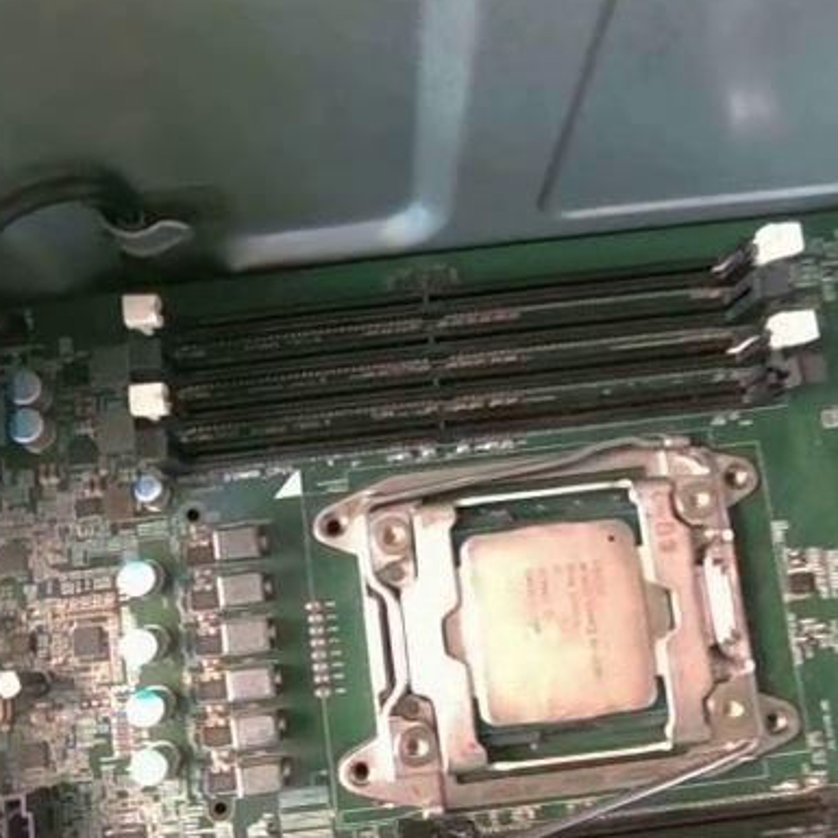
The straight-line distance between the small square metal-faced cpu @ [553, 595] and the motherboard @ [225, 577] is 7.2 cm.
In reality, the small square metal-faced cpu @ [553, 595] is 4.1 cm wide.
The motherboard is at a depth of 19.1 cm.
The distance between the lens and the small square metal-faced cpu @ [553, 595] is 18.9 cm.
